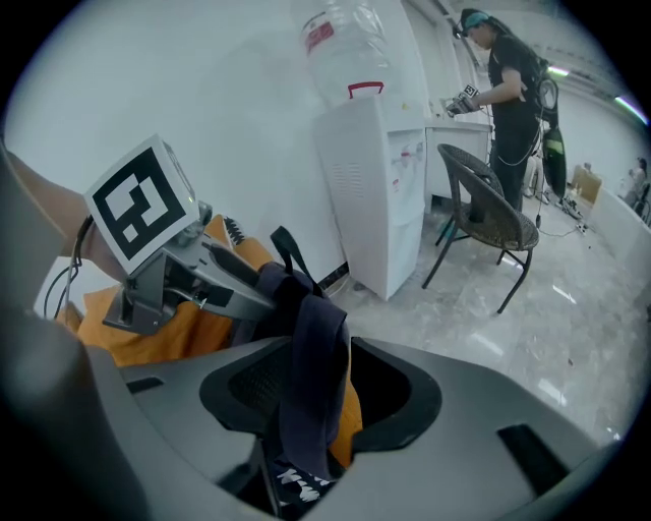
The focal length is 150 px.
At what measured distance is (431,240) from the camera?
3.269 ft

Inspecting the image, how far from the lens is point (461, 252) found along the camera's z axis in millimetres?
841

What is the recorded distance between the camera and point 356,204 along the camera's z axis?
535mm

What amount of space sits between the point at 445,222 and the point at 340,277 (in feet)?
3.429

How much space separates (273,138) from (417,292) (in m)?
0.963

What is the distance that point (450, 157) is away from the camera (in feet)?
1.242

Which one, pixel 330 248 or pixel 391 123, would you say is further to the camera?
pixel 330 248

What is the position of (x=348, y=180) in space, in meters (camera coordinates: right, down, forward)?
(0.091, -0.281, 0.494)

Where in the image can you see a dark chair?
[489, 220]

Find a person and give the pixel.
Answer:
(513, 81)

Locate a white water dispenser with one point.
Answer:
[371,183]

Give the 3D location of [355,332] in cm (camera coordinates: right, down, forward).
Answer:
(16.7, 35.3, 72.2)

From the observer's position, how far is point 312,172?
564 mm

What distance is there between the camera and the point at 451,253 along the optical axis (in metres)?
0.862

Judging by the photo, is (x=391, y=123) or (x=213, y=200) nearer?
(x=391, y=123)

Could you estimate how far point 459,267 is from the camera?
0.778 m

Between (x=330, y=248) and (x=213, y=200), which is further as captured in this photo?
(x=330, y=248)

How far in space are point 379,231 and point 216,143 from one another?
61.3 cm

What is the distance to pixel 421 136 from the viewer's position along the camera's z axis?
381mm

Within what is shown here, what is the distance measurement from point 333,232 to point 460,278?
2.620ft
